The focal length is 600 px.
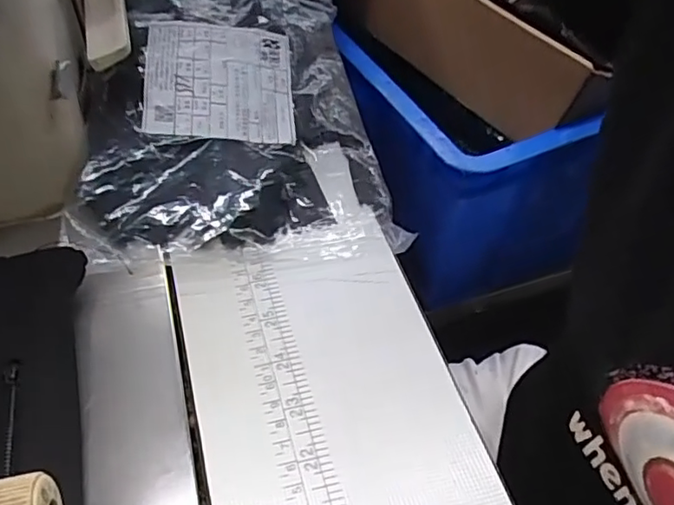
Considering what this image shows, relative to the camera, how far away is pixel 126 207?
0.321 metres

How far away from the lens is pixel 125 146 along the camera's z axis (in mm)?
335

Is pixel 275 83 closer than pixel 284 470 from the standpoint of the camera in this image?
No

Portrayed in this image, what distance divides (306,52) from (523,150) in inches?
7.35

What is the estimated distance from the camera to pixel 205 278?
31.5cm

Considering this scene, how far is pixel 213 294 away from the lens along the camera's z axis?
31.0 centimetres

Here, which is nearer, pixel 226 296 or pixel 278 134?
pixel 226 296

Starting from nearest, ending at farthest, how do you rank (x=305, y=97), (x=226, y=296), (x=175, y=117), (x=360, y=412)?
(x=360, y=412) → (x=226, y=296) → (x=175, y=117) → (x=305, y=97)

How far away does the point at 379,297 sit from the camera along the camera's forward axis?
0.313 meters

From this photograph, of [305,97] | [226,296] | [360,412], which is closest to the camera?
[360,412]

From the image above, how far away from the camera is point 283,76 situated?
386 millimetres

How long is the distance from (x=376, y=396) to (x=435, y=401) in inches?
1.02

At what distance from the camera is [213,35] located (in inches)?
15.15

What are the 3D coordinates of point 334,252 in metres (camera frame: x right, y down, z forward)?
(-0.002, 0.000, 0.332)

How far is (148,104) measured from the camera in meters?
0.347

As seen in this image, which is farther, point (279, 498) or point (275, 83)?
point (275, 83)

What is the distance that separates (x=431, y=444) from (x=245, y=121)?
213mm

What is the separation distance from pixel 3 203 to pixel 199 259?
0.371 feet

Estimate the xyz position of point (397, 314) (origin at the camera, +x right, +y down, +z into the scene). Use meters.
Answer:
(0.030, 0.031, 0.305)

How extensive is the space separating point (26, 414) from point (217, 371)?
0.545ft

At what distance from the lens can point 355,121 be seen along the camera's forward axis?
40.8cm

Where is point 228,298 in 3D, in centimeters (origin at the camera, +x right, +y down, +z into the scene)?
(-5.7, 2.4, 30.8)

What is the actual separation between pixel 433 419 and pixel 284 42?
262 mm
